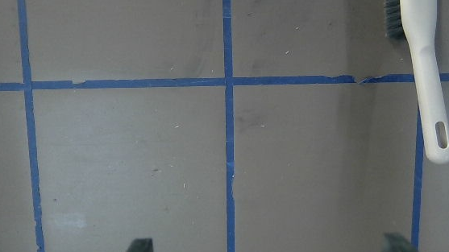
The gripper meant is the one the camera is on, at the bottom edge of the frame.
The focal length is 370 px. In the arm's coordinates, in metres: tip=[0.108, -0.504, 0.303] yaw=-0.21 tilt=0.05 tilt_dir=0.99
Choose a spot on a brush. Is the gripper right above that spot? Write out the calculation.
Brush: pixel (409, 3)
Spot straight below the gripper: (244, 143)
Gap right in the image: about 0.172 m
Gap up in the image: about 0.152 m
Image right, in the arm's axes = (cos(yaw), sin(yaw)) = (cos(-0.21), sin(-0.21)) = (0.978, -0.208)
Image up, in the arm's axes = (-sin(yaw), cos(yaw)) = (0.208, 0.978)
Move = gap right * image right + gap up * image up = 0.172 * (0.978, -0.208) + 0.152 * (0.208, 0.978) = (0.200, 0.113) m
New position = tip + move = (0.108, -0.504) + (0.200, 0.113) = (0.308, -0.391) m
Distance to move = sqrt(0.200^2 + 0.113^2) = 0.230 m
Lined up (within 0.02 m)? 0.230 >= 0.02, so no
